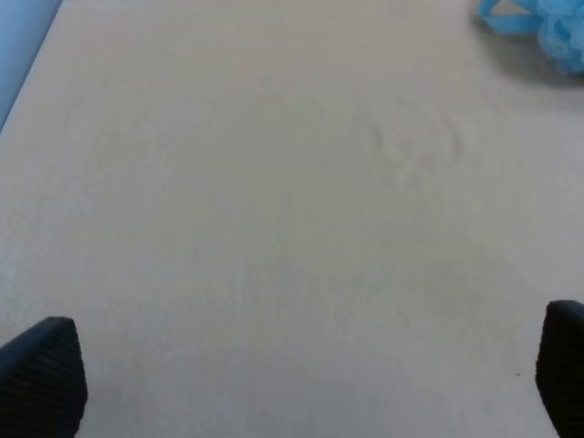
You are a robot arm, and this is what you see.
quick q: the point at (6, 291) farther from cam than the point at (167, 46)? no
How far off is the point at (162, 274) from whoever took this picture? 0.396 meters
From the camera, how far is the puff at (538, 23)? 0.508 meters
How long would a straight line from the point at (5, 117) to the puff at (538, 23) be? 0.477 meters
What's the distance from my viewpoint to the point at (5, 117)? 0.479 meters
